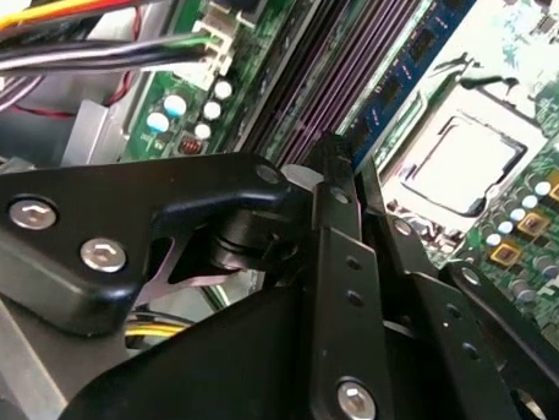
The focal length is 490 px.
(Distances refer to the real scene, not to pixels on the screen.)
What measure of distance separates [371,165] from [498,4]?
6.9cm

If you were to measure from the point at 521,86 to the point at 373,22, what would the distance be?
0.196 feet

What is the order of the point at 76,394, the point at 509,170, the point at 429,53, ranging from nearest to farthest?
the point at 76,394, the point at 429,53, the point at 509,170

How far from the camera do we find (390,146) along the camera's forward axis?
0.18m

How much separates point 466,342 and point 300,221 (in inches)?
1.84

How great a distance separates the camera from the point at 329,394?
0.212ft

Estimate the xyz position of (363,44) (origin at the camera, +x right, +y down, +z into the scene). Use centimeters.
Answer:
(2.9, -5.7, 16.4)

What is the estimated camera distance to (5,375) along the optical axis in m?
0.08

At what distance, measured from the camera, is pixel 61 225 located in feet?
0.25

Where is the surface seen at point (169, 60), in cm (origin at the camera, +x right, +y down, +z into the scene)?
(-3.0, -4.1, 13.5)

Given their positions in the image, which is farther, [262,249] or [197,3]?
[197,3]

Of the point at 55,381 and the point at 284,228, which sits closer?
the point at 55,381

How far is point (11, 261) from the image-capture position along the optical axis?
7.0 centimetres

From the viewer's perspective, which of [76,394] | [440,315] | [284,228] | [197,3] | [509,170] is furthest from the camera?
[509,170]

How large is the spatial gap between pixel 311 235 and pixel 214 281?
2.5 centimetres

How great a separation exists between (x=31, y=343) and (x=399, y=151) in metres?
0.15

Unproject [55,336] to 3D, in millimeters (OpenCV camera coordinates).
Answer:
(-33, 18, 72)

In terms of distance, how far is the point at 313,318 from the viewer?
0.08 m

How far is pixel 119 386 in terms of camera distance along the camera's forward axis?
62mm

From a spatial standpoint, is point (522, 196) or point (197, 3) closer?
point (197, 3)

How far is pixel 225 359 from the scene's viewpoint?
0.237 feet

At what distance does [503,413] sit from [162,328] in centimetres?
16.0

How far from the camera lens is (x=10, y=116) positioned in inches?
7.83
